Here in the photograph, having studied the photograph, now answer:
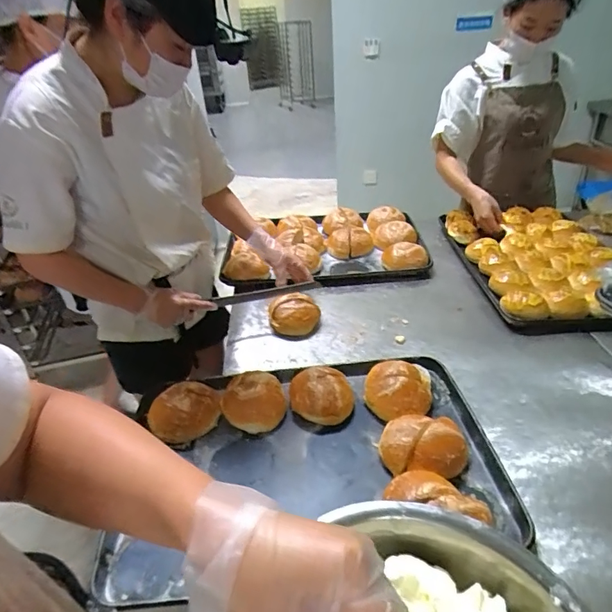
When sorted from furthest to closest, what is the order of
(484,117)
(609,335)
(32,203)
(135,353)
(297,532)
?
1. (484,117)
2. (135,353)
3. (609,335)
4. (32,203)
5. (297,532)

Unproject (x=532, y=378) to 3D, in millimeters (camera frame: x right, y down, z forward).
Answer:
(451, 144, 866)

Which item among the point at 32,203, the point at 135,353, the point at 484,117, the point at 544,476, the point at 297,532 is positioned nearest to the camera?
the point at 297,532

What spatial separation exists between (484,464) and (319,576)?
1.990 feet

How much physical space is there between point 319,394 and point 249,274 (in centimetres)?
54.0

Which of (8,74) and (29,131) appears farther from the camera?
(8,74)

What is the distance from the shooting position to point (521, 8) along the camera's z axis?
45.20 inches

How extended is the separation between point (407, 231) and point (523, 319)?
1.527ft

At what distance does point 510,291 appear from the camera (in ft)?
3.484

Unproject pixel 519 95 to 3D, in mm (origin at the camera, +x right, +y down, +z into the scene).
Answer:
(677, -669, 1380)

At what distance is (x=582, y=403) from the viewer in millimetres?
808

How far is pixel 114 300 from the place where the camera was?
930mm

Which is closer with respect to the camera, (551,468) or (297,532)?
(297,532)

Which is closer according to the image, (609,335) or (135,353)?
(609,335)

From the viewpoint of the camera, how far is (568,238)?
1234mm

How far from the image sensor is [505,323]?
1.015 metres

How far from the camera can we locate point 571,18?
1.196 meters

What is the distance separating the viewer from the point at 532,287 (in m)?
1.065

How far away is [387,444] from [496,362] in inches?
13.88

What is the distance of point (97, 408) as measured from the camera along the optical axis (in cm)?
35.8

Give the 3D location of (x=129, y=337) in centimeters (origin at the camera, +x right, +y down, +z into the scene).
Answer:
(-41.5, 7.3, 102.1)

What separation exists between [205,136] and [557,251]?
0.984 metres

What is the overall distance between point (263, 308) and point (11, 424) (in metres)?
0.842
